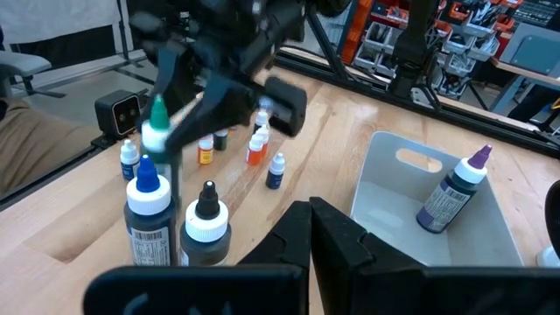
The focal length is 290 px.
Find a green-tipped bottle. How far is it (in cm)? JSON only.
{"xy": [156, 126], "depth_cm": 22.1}
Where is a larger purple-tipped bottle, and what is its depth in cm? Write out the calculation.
Location: (451, 195)
Edge pixels: (424, 228), (491, 147)
Apparent span = √((491 − 424)² + (228 − 147)²) = 105 px
Physical span ≈ 11.9 cm
Depth = focal length × physical span ÷ apparent span = 290 × 11.9 ÷ 105 = 32.9 cm
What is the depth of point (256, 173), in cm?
37.1
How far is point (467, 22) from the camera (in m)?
1.81
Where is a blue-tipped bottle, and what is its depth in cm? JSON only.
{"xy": [150, 210], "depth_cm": 18.9}
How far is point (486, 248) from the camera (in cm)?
27.0
